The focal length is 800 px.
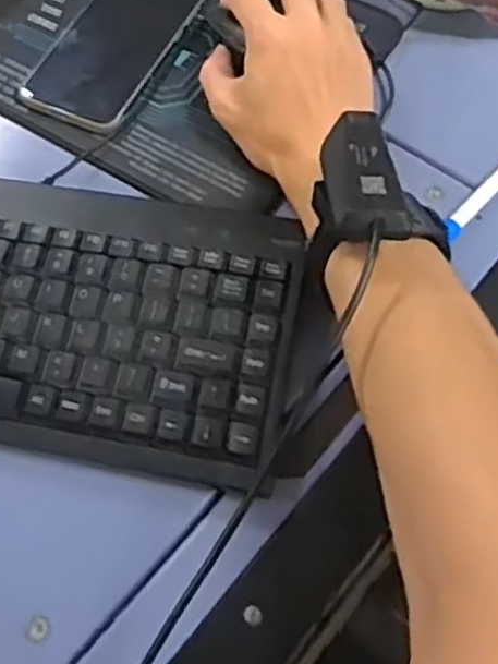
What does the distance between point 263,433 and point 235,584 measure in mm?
67

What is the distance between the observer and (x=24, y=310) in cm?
41.4

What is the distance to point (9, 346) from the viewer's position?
16.01 inches

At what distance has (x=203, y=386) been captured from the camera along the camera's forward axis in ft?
1.31

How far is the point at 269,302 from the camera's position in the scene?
41.5 cm

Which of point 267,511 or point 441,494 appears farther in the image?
point 267,511

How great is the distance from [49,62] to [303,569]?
346mm

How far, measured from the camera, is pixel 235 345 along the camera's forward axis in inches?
15.97

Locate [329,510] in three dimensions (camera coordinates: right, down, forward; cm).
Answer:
(3.7, 8.2, 39.6)

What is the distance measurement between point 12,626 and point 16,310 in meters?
0.15

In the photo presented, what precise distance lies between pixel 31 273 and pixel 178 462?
0.13 metres

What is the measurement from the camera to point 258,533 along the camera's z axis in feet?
1.28

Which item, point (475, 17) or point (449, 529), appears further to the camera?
point (475, 17)

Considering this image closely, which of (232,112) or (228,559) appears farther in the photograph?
(232,112)

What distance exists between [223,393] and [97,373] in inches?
2.51

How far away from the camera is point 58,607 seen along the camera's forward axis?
379mm

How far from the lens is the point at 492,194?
0.47 m

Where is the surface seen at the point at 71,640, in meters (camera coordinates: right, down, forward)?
(-0.080, 0.135, 0.372)

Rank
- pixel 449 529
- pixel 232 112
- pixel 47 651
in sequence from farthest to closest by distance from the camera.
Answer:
1. pixel 232 112
2. pixel 47 651
3. pixel 449 529

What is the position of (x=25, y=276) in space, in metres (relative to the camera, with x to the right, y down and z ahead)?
(-0.120, -0.030, 0.422)

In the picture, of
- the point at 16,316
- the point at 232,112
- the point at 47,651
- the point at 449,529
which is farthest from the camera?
the point at 232,112

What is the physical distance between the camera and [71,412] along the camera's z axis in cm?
39.5

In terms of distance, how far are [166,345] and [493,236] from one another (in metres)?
0.19
